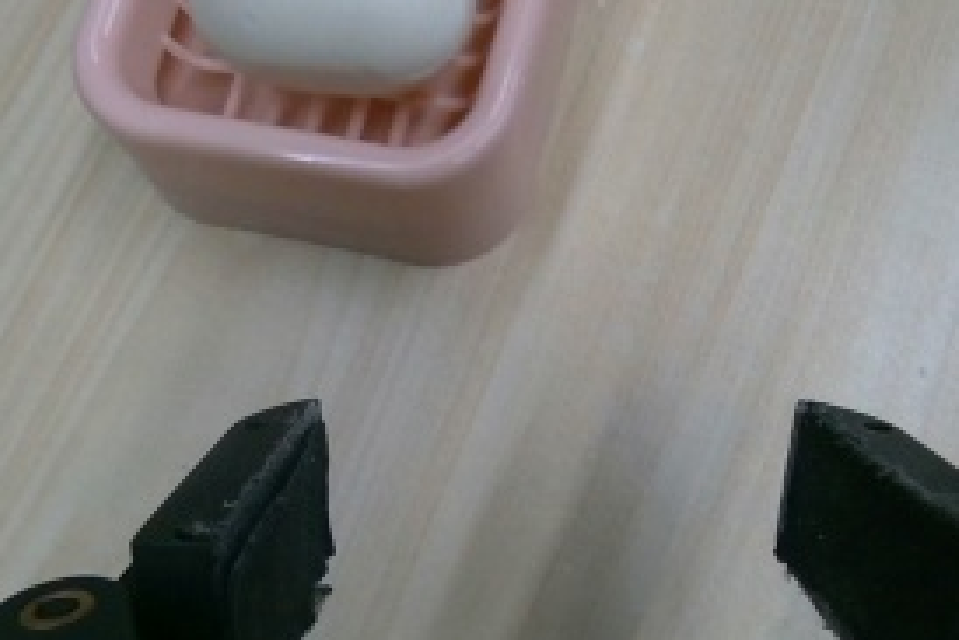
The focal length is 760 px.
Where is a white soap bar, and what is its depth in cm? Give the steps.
Location: (334, 40)
Edges: (204, 40), (463, 40)
Size in pixels = 463 − 204 = 259 px
Actual size ≈ 4.6 cm
Distance = focal length × actual size / size in pixels = 760 × 4.6 / 259 = 13.5 cm
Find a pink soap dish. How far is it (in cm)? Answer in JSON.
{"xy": [393, 176], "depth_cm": 13.0}
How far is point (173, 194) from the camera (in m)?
0.155
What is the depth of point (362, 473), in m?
0.152
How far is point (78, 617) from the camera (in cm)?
6.5
